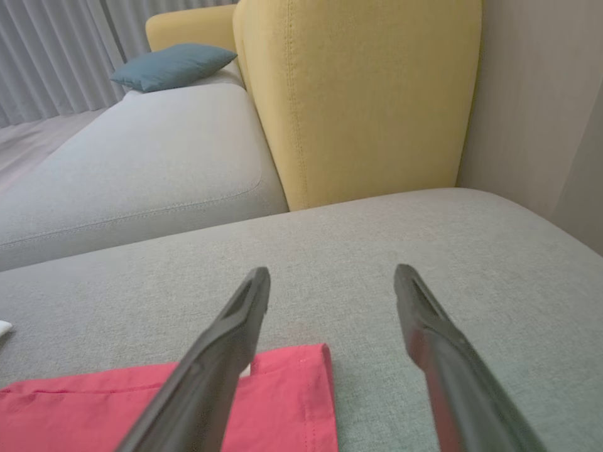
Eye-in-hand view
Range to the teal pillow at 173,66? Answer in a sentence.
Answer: Its depth is about 146.5 centimeters.
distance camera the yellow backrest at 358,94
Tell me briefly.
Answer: Around 42.8 centimeters.
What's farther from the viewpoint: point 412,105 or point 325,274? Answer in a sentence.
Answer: Point 412,105 is more distant.
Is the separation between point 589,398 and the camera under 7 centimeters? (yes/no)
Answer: no
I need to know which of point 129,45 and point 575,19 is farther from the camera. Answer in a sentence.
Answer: That would be point 129,45.
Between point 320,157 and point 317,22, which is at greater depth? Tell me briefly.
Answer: Farther: point 320,157
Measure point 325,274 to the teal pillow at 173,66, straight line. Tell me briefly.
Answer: About 151.9 centimeters, straight-line.
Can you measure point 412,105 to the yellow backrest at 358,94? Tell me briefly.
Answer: ~8.5 centimeters
